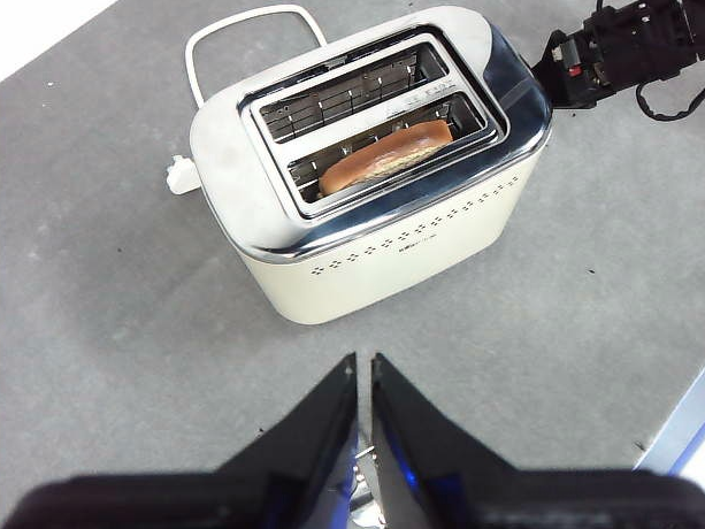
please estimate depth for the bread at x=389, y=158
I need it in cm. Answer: 35.5 centimeters
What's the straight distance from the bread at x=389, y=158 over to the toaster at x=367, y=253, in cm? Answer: 6.9 centimeters
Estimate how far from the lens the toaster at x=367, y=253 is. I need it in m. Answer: 0.375 meters
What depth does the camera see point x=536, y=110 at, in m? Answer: 0.369 meters
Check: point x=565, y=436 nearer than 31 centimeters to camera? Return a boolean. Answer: false
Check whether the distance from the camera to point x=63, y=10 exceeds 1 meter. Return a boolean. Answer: false
